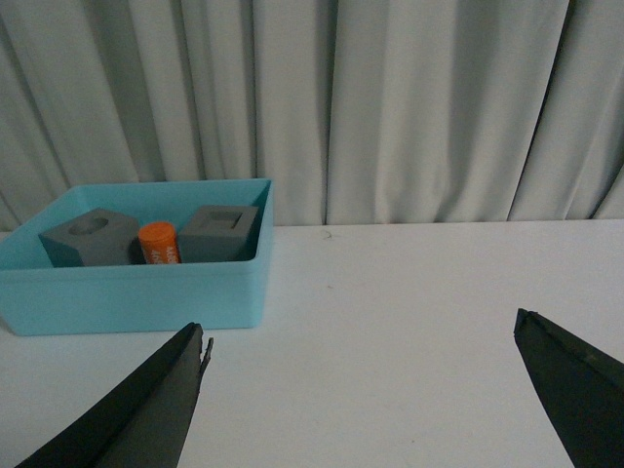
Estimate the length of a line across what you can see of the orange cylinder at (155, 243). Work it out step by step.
True size ≈ 4.2 cm
Endpoints: (142, 246), (175, 241)
Apparent size = sqrt((175 - 142)^2 + (246 - 241)^2) = 33 px
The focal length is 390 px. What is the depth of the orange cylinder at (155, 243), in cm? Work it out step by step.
Depth = focal length * true size / apparent size = 390 * 4.2 / 33 = 49.6 cm
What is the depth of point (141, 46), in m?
0.513
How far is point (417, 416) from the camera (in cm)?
37.2
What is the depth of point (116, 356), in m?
0.445
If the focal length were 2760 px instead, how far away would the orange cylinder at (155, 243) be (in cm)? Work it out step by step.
Depth = focal length * true size / apparent size = 2760 * 4.2 / 33 = 351.3 cm
